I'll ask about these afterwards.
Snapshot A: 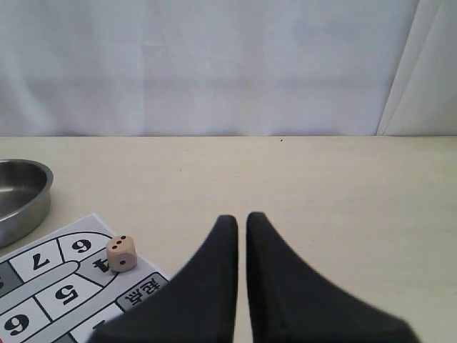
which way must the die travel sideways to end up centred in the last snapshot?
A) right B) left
A)
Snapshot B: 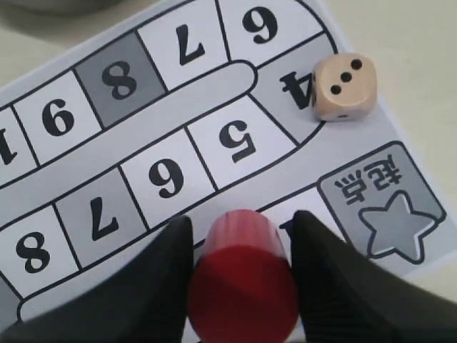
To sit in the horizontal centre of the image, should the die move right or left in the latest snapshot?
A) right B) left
B)
